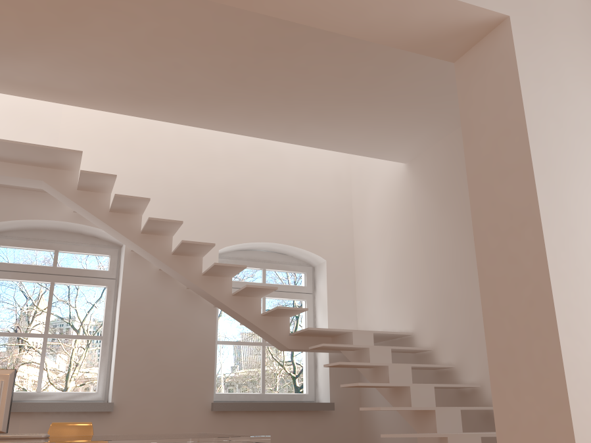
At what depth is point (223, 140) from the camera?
6.80 meters

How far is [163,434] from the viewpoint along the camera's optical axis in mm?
4573

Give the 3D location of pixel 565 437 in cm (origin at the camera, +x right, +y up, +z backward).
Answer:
(120, -96, -261)

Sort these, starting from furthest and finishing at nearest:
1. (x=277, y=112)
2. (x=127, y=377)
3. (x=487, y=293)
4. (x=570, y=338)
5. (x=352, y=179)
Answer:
(x=352, y=179)
(x=127, y=377)
(x=277, y=112)
(x=487, y=293)
(x=570, y=338)

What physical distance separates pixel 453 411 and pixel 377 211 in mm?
2812

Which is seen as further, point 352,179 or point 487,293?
point 352,179

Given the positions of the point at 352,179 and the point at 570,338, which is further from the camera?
the point at 352,179

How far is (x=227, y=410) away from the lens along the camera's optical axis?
230 inches

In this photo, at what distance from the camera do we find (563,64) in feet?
10.9

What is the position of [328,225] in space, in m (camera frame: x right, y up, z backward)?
(0.39, -0.05, -7.01)

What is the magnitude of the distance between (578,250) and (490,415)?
2.21 metres

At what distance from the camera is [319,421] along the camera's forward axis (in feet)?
20.5

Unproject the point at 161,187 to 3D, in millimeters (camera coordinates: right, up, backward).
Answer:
(-1461, 369, -6335)

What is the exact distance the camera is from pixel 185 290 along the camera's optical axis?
6108mm

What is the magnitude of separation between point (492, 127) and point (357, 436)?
4.24 metres

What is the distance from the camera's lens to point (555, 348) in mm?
2713

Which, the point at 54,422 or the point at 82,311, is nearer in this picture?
the point at 54,422

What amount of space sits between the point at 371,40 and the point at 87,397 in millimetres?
4405

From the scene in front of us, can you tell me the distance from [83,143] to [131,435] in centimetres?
318

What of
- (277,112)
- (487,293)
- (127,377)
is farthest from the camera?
(127,377)

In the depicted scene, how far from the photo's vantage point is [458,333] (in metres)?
5.10

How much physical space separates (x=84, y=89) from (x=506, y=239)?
346 centimetres

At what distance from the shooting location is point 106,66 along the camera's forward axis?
439 centimetres
